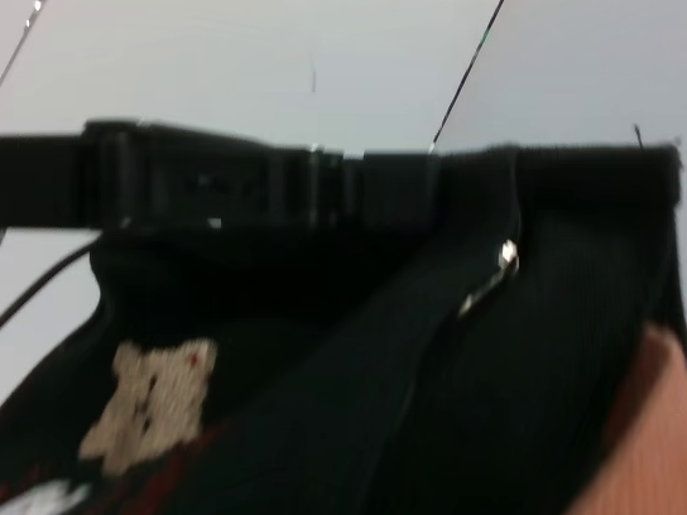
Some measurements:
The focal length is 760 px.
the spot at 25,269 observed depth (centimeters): 64
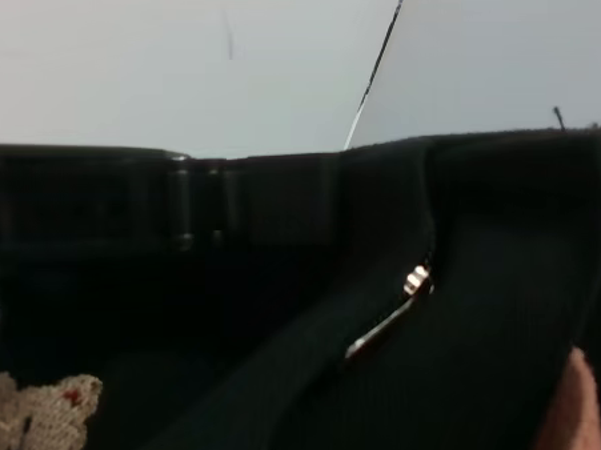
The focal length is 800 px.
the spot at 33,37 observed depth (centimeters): 66
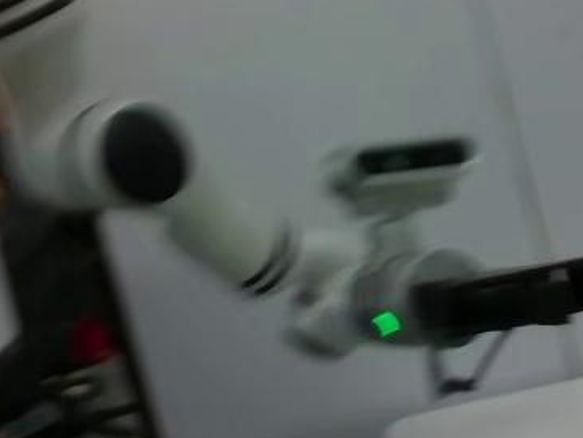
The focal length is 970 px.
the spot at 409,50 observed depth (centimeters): 89
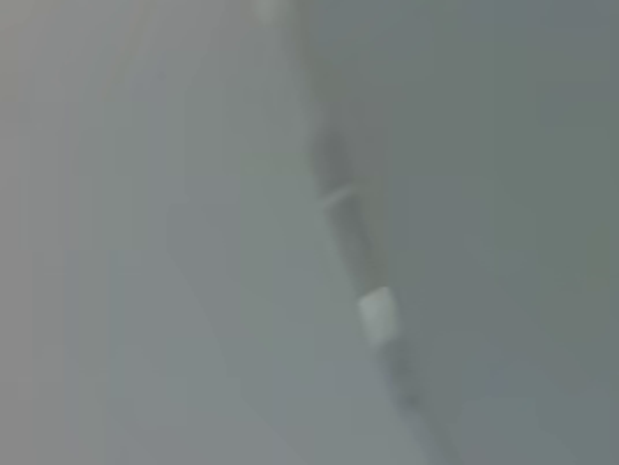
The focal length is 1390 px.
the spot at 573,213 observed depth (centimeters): 63
